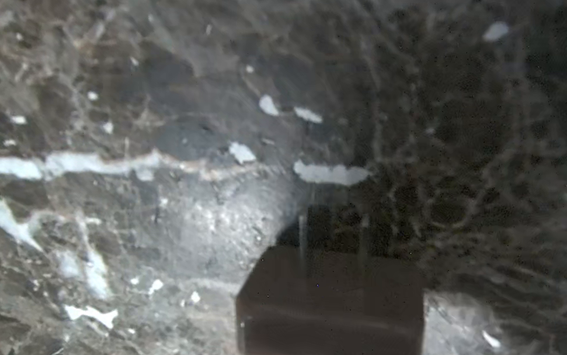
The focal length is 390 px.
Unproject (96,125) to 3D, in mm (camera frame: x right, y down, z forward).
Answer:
(-47, -12, 110)

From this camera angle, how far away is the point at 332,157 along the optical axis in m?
0.095

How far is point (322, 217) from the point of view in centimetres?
10.0

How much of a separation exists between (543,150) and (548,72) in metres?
0.015

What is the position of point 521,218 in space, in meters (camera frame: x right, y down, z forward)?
(0.056, 0.009, 0.085)

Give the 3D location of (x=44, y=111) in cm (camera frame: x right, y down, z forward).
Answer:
(-6.1, -1.5, 11.4)

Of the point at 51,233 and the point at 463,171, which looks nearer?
the point at 463,171

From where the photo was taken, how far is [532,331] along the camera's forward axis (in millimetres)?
92

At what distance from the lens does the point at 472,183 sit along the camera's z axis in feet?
0.282

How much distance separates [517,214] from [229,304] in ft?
0.269

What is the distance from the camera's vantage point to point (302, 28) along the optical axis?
0.289ft

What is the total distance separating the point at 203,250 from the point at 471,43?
0.083 meters

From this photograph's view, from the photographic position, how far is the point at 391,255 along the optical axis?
0.319 feet

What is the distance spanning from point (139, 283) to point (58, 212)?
2.9 cm

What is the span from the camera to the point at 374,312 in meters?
0.079

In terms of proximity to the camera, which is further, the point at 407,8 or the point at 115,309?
the point at 115,309

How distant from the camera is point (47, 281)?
135 millimetres

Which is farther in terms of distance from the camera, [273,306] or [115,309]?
[115,309]

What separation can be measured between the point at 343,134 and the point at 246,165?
2.6 cm

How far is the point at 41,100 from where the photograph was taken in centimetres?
11.3

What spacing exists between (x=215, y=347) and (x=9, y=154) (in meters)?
0.077
